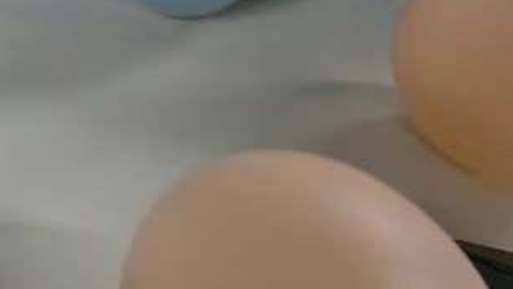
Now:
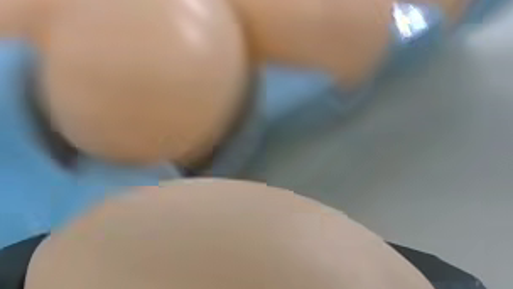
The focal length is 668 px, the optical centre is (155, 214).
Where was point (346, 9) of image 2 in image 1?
out of view
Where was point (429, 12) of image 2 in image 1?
out of view
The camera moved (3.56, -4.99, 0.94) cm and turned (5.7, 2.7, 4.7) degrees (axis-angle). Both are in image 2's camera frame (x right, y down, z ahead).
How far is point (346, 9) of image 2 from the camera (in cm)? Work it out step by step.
Match in image 1: out of view, so can't triangulate
Depth: about 14.9 cm
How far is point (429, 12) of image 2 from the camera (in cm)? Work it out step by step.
Match in image 1: out of view, so can't triangulate
Depth: about 16.9 cm
